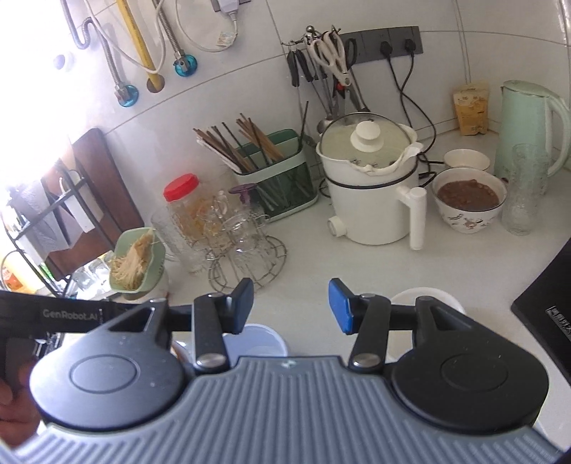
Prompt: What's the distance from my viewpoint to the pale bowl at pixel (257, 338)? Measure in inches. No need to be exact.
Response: Approximately 14 in

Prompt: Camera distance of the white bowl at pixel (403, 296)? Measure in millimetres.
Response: Approximately 316 mm

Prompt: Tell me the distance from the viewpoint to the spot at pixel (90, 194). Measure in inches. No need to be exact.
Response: Approximately 18 in

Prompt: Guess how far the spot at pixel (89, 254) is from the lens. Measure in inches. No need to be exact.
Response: Approximately 22 in

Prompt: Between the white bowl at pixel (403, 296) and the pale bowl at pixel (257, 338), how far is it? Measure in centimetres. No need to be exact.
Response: Approximately 21 cm

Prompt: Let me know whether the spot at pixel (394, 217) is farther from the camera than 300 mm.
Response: Yes

